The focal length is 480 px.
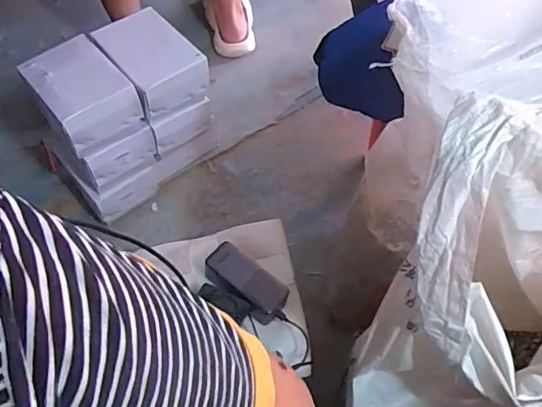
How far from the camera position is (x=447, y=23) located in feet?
1.569

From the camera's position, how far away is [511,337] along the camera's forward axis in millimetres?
730

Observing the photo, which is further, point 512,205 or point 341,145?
point 341,145

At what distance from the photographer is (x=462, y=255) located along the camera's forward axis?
409 mm

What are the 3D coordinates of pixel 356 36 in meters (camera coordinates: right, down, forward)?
(0.162, -0.315, 0.913)

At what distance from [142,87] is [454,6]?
1.697 feet

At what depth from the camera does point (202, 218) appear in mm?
1038

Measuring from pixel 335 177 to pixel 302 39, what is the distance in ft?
1.469

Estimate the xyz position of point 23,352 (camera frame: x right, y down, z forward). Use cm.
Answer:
(-8.5, 5.1, 16.6)

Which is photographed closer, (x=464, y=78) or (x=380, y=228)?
(x=464, y=78)

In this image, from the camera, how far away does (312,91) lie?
1216 millimetres

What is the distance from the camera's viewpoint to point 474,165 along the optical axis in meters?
0.383

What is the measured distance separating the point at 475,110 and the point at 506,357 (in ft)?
0.838

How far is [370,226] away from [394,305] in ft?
0.906

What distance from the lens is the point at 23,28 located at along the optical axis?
4.380 ft

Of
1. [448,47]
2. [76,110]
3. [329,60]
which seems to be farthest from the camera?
[329,60]

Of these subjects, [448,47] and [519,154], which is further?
[448,47]

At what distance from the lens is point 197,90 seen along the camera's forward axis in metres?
0.885

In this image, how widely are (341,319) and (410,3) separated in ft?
1.897

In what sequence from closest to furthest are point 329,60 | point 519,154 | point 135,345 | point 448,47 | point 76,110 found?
point 135,345
point 519,154
point 448,47
point 76,110
point 329,60

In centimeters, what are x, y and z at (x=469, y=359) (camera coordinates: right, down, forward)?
(20.4, 16.0, 49.7)

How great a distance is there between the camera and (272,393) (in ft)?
0.998

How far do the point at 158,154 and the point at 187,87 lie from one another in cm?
16.1
